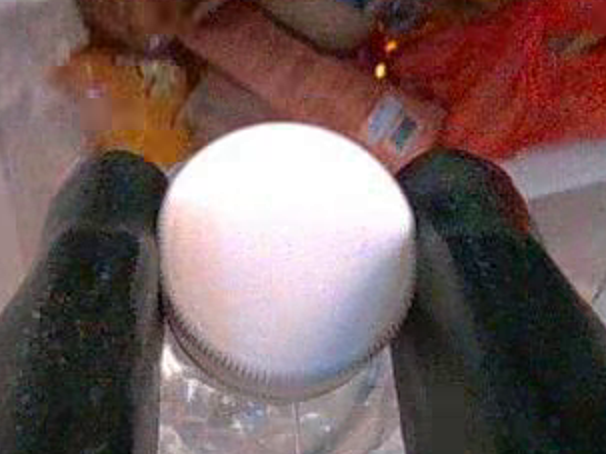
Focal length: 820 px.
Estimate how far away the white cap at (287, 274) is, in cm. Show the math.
Real size ~ 3.1 cm
Endpoints: (280, 122), (294, 398)
Size in pixels = sqrt((294 - 280)**2 + (398 - 122)**2) = 276 px
Depth = focal length * real size / size in pixels = 820 * 3.1 / 276 = 9.2 cm
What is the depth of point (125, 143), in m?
0.394
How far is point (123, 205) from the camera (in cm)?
8.7
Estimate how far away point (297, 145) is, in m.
0.094
